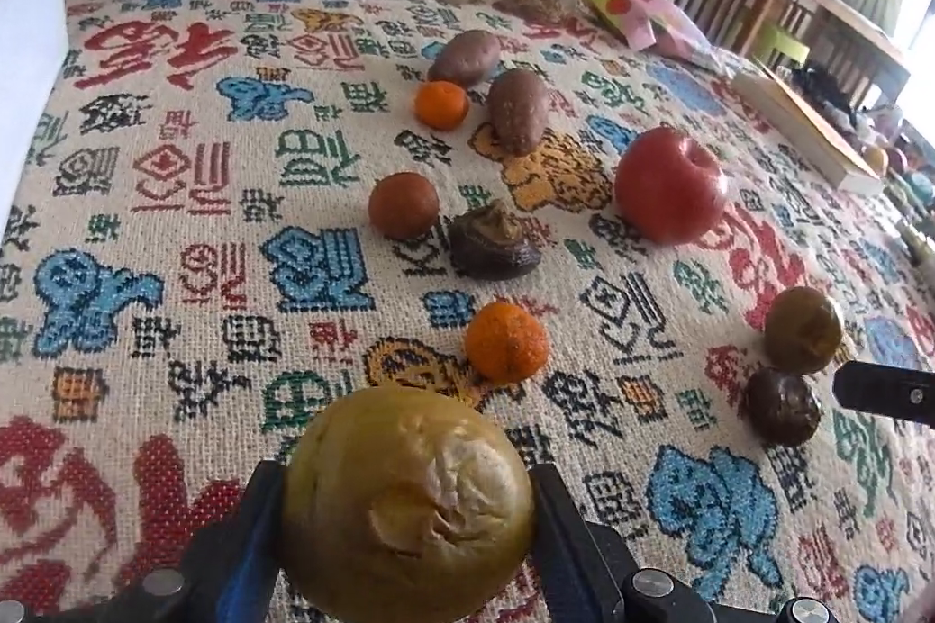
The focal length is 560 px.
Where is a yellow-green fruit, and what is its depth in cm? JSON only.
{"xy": [408, 514], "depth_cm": 8.7}
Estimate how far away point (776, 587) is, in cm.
17.8
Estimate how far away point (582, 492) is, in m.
0.193
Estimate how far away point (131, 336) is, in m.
0.197
